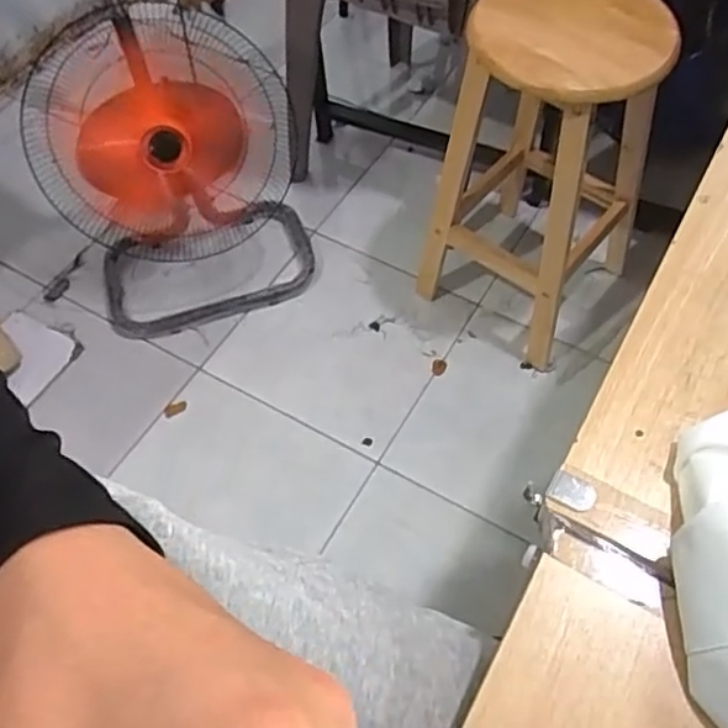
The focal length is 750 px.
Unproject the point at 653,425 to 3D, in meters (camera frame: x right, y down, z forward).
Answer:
(0.192, 0.041, 0.484)

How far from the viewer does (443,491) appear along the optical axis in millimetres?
1354

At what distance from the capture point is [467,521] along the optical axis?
1323 mm

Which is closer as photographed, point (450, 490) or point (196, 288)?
point (450, 490)

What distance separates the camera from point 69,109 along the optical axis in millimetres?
2027

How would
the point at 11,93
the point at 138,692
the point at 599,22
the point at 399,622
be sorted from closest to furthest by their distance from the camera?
the point at 138,692
the point at 399,622
the point at 599,22
the point at 11,93

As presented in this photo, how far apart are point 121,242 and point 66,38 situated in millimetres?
799

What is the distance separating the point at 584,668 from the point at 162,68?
1584 mm

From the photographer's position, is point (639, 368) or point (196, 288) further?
point (196, 288)

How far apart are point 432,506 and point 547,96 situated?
721 mm

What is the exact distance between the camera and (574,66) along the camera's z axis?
100.4 cm

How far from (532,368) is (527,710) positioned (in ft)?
3.63

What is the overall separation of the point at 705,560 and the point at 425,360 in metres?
1.10

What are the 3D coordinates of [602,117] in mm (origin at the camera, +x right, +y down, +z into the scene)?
(567, -585, 1721)

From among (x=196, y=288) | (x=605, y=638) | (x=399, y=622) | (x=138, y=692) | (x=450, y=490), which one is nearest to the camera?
(x=138, y=692)

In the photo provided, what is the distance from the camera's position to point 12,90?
81.25 inches

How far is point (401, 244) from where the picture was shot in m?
1.66

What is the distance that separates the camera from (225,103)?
5.692 feet

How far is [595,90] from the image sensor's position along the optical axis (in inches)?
38.13

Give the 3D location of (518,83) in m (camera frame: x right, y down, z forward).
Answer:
(0.214, -0.387, 1.005)

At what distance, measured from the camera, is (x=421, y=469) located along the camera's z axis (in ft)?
4.52

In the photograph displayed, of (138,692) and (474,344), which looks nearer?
(138,692)

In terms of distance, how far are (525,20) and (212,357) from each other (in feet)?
2.84
